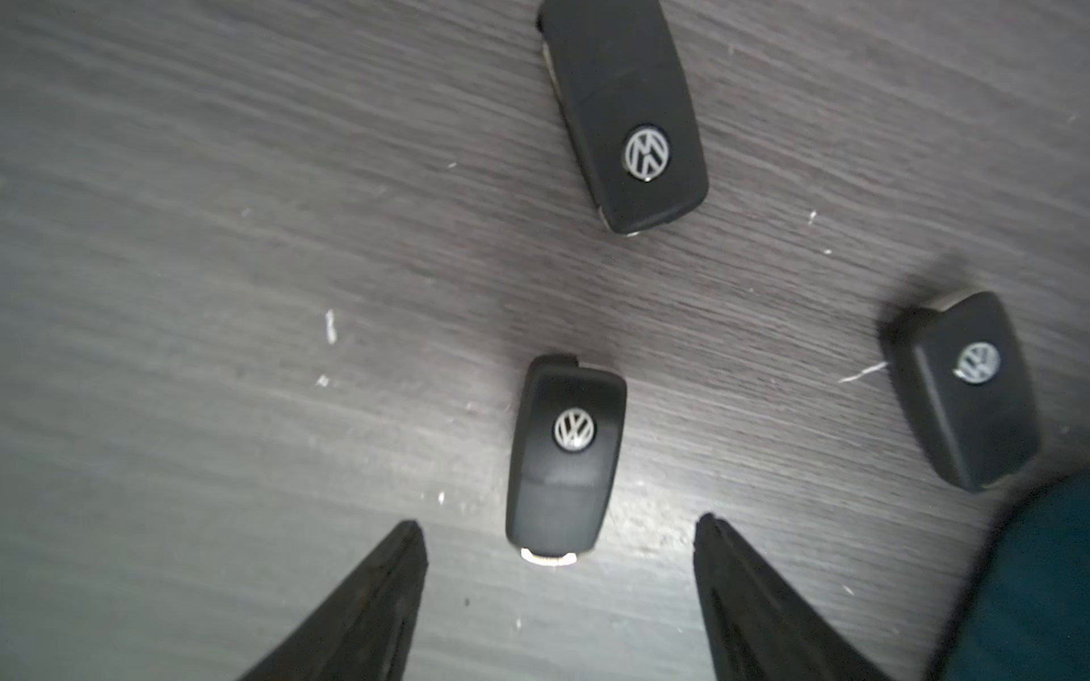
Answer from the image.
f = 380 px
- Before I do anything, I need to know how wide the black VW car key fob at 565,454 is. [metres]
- 0.034 metres
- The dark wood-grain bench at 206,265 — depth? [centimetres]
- 11.8 centimetres
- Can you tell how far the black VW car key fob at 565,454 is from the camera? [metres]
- 0.118 metres
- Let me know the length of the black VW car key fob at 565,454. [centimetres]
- 6.2 centimetres
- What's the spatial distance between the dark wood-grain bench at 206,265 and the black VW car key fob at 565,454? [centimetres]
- 12.4 centimetres
